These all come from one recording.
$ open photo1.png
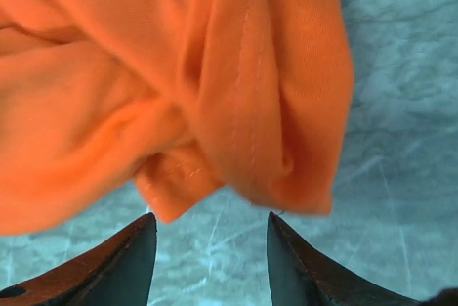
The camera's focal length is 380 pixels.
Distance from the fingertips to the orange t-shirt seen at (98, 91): 2.6 inches.
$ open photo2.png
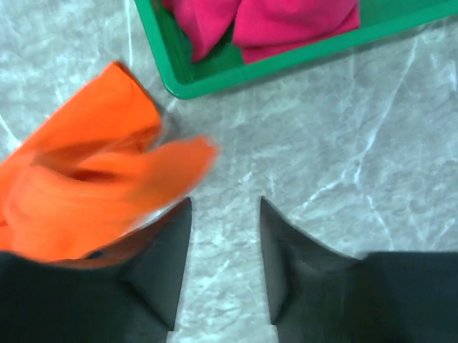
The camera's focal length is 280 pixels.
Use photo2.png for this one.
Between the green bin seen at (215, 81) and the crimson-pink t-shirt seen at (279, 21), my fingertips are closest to the green bin.
